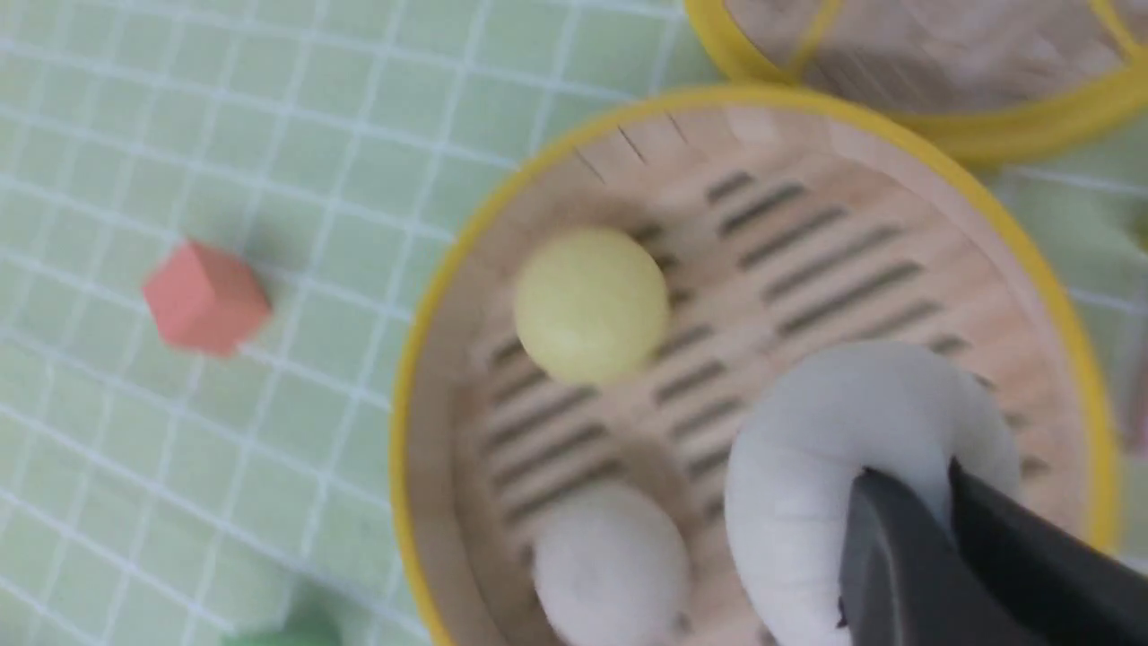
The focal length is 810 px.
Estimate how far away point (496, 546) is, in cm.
29.9
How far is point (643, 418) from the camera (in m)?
0.28
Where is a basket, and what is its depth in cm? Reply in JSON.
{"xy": [767, 185], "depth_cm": 27.9}
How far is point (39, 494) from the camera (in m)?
0.45
